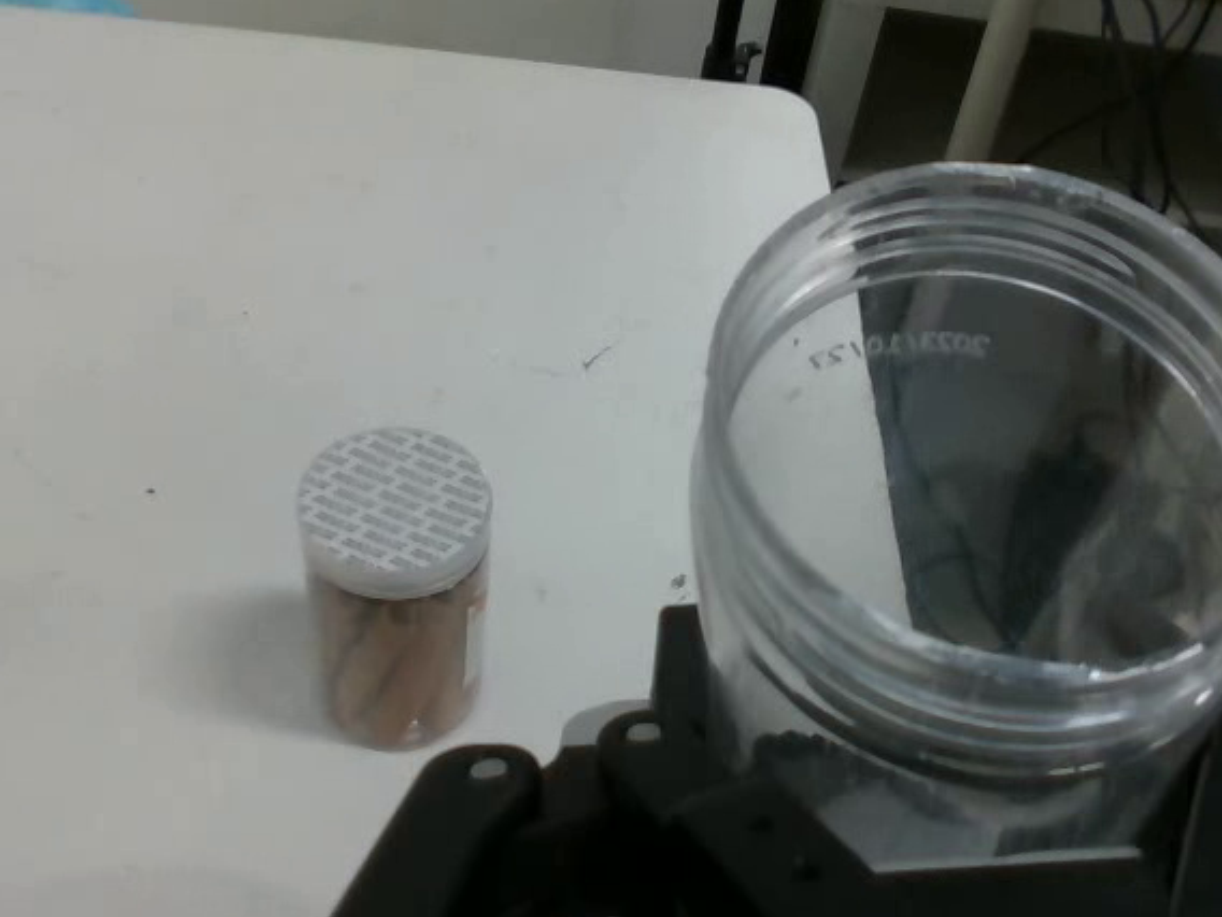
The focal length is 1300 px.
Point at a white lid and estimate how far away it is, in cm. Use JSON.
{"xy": [394, 502], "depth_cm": 43.5}
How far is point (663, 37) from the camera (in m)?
0.995
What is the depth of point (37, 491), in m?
0.559
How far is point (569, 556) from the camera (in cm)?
58.0
